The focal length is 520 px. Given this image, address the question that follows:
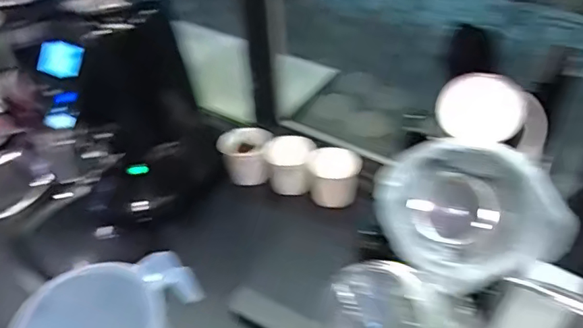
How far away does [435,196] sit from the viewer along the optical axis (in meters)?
0.443

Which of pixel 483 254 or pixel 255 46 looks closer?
pixel 483 254

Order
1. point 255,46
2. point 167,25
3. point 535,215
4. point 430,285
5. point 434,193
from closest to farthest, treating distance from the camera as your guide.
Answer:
point 535,215 < point 430,285 < point 434,193 < point 167,25 < point 255,46

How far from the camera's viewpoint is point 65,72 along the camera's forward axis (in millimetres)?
665

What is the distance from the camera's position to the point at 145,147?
0.811 meters

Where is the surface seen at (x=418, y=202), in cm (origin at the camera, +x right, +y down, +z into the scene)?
(10.7, 3.2, 43.6)

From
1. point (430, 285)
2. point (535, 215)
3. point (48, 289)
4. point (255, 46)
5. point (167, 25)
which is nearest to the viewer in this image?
point (535, 215)

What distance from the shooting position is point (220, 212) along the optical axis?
0.863 metres

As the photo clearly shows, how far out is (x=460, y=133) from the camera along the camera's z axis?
0.401 metres

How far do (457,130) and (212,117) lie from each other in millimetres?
503

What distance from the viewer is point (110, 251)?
0.836 m

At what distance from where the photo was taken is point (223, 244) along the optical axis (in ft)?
2.600

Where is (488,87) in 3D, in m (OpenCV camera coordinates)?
(0.148, -0.058, 0.390)

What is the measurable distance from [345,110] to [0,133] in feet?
2.182

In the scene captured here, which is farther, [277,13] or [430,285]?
[277,13]

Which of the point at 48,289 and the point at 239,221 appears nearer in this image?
the point at 48,289

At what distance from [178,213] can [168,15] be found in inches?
12.38

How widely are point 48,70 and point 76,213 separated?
0.275 meters

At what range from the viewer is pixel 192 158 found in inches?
32.75

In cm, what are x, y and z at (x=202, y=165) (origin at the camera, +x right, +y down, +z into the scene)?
(-14.7, 0.3, 85.4)

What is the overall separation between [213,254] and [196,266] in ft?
0.119

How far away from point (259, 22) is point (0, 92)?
0.446 m

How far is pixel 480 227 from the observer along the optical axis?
0.414 meters
